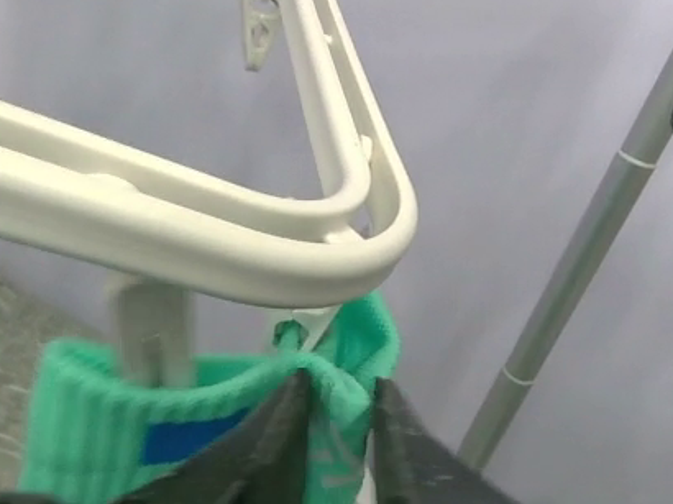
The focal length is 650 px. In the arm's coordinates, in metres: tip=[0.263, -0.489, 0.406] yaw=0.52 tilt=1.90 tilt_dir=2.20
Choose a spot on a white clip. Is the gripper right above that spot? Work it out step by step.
White clip: pixel (261, 18)
Spot straight below the gripper: (341, 390)
Error right in the image ≈ -0.064 m
Error up in the image ≈ 0.230 m
Image right, in the arm's axes = (cos(yaw), sin(yaw)) = (cos(0.52), sin(0.52)) = (0.868, 0.497)
Image up, in the arm's axes = (-sin(yaw), cos(yaw)) = (-0.497, 0.868)
Move = error right × image right + error up × image up = -0.064 × (0.868, 0.497) + 0.230 × (-0.497, 0.868) = (-0.170, 0.168) m
Goal = tip + move = (0.263, -0.489) + (-0.170, 0.168) = (0.093, -0.321) m
Length of the move = √((-0.170)² + 0.168²) = 0.239 m
Lined up (within 0.02 m)? 0.239 ≥ 0.02, so no
